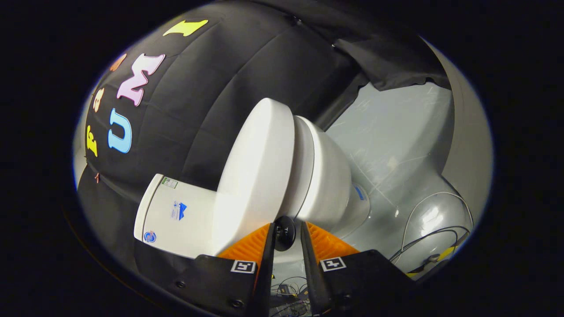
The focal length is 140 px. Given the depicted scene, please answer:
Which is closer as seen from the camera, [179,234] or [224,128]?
[179,234]

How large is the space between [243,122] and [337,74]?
28.20 inches

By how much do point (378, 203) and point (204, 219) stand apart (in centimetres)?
67.0

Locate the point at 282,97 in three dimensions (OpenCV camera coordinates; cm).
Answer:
(-2.2, -41.3, 73.5)

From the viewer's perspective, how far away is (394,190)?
0.412 m

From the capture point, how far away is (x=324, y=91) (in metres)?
0.789

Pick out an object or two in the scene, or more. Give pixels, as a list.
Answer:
- small black knob (284,233)

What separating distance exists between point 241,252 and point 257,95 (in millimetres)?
785

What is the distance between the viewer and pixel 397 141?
0.478 metres

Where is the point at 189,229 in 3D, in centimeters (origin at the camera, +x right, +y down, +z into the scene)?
(-33.3, 27.5, 34.4)

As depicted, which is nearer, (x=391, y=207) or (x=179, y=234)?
(x=179, y=234)

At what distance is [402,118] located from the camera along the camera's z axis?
476 millimetres

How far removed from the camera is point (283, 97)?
73.6 cm

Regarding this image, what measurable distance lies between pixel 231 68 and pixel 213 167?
0.704 m

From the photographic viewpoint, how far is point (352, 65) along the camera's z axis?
0.705 metres

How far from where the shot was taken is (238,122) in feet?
2.435

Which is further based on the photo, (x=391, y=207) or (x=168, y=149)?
(x=168, y=149)

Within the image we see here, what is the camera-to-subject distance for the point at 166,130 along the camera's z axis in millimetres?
596
